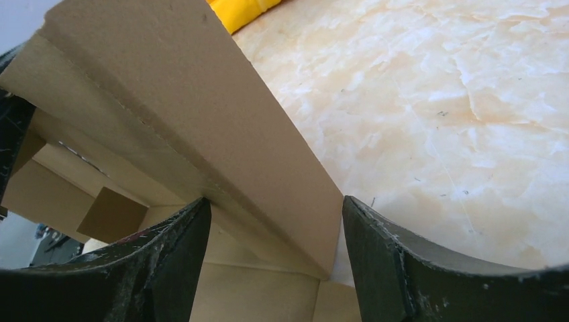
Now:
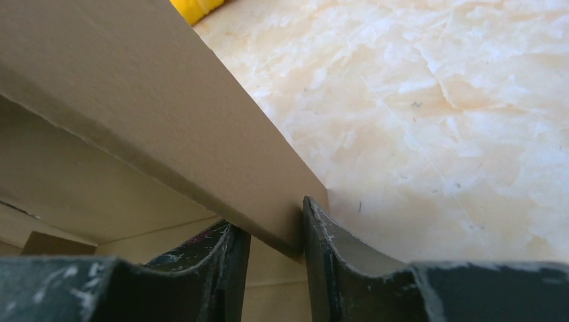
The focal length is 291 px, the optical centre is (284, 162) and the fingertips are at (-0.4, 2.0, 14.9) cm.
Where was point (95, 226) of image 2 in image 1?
[149, 192]
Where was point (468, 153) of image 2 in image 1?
[481, 164]
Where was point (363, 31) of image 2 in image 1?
[405, 38]
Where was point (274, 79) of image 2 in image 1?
[316, 78]
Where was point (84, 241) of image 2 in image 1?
[140, 201]
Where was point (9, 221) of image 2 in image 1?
[86, 174]
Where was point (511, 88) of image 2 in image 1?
[538, 106]
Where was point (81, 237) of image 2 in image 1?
[138, 198]
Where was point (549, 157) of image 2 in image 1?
[560, 175]
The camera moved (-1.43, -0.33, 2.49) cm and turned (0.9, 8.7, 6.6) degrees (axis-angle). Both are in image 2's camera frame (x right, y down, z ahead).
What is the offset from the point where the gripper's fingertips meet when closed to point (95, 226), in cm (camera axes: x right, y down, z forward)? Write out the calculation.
Same point in image 1: (149, 192)
Lens distortion: small
With the camera's turn undone = (149, 192) rotated by (-0.9, -8.7, -6.6) degrees = (96, 219)
Shift in y = 219 - 226 = -7 px, too small to triangulate
Depth: about 25.1 cm
Right of the camera: about -16.5 cm
Down from the camera: about 5.5 cm
Offset = (right, down, depth) - fingertips = (-16.5, 5.5, 25.1) - (-0.4, 2.0, 14.9) = (-16.1, 3.5, 10.2) cm
Would the fingertips close on that exact spot? no
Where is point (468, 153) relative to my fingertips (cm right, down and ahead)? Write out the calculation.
Same point in image 1: (481, 164)
Lens distortion: small
With the camera's turn undone = (481, 164) rotated by (-0.9, -8.7, -6.6) degrees = (421, 150)
Shift in x = 421 - 468 = -47 px
Pixels from centre = 421 - 284 = 137 px
Depth = (focal length * move right - pixels from centre * move ahead) / shift = (291 * (-1.43) - 137 * 2.49) / (-47) = (-416.13 - 341.13) / (-47) = -757.26 / (-47) = 16.1 cm
Right of the camera = (x - centre x) * depth / focal length = (468 - 284) * 16.1 / 291 = 10.2 cm
Down from the camera = (y - centre y) * depth / focal length = (153 - 162) * 16.1 / 291 = -0.5 cm
Offset = (right, down, depth) - fingertips = (10.2, -0.5, 16.1) - (-0.4, 2.0, 14.9) = (10.6, -2.5, 1.2) cm
Would the fingertips close on that exact spot? no
